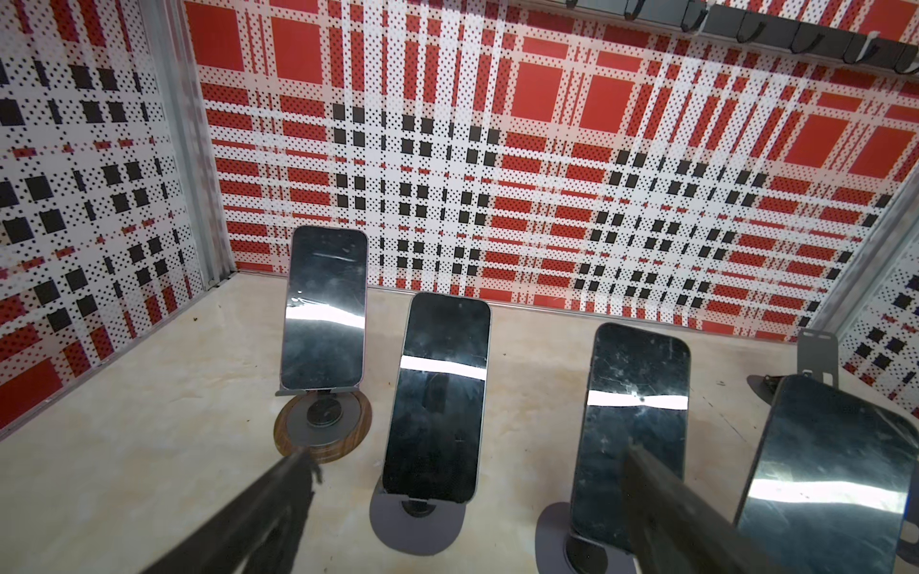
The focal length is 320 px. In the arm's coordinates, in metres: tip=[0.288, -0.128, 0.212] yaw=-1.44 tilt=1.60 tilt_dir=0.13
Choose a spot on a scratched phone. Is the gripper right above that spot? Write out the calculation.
Scratched phone: at (636, 409)
Going straight down, the gripper lands: below the image
Gap right in the image ≈ 0.146 m
Gap up in the image ≈ 0.118 m
Image right, in the arm's axes = (cos(yaw), sin(yaw)) = (cos(-1.44), sin(-1.44)) = (0.130, -0.991)
Image up, in the arm's axes = (-sin(yaw), cos(yaw)) = (0.991, 0.130)
Move = gap right × image right + gap up × image up = 0.146 × (0.130, -0.991) + 0.118 × (0.991, 0.130) = (0.136, -0.129) m
Target = tip + move = (0.288, -0.128) + (0.136, -0.129) = (0.424, -0.257) m
Length of the move = √(0.136² + (-0.129)²) = 0.187 m
Lined up (within 0.02 m)? 0.187 ≥ 0.02, so no
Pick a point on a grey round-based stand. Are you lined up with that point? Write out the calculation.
Grey round-based stand: at (553, 524)
Going straight down, the gripper lands: below the image
Gap right in the image ≈ 0.113 m
Gap up in the image ≈ 0.110 m
Image right, in the arm's axes = (cos(yaw), sin(yaw)) = (cos(-1.44), sin(-1.44)) = (0.130, -0.991)
Image up, in the arm's axes = (-sin(yaw), cos(yaw)) = (0.991, 0.130)
Move = gap right × image right + gap up × image up = 0.113 × (0.130, -0.991) + 0.110 × (0.991, 0.130) = (0.124, -0.098) m
Target = tip + move = (0.288, -0.128) + (0.124, -0.098) = (0.412, -0.226) m
Length of the move = √(0.124² + (-0.098)²) = 0.158 m
Lined up (within 0.02 m)? 0.158 ≥ 0.02, so no
